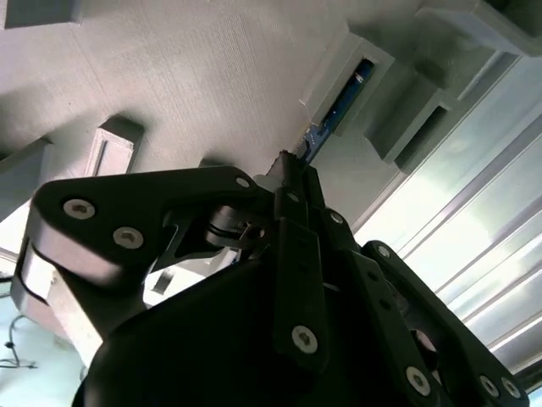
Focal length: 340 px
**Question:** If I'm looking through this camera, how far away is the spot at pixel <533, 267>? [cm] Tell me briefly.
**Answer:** Approximately 21 centimeters.

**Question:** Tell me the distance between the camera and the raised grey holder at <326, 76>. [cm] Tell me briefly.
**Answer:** The raised grey holder at <326, 76> sits about 14 centimeters away.

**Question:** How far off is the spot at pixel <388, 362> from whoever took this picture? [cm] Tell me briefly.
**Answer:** Around 7 centimeters.

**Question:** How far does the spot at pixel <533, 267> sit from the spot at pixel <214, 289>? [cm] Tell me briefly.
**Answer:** Estimated: 22 centimeters.

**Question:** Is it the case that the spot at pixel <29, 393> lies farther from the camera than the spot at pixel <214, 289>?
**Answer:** yes

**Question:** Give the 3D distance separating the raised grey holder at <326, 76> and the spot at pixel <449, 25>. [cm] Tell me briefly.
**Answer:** Just about 5 centimeters.

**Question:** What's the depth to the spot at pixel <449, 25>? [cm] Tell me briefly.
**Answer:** I'd estimate 13 centimeters.

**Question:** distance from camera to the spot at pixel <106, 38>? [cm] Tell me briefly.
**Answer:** Looks like 14 centimeters.

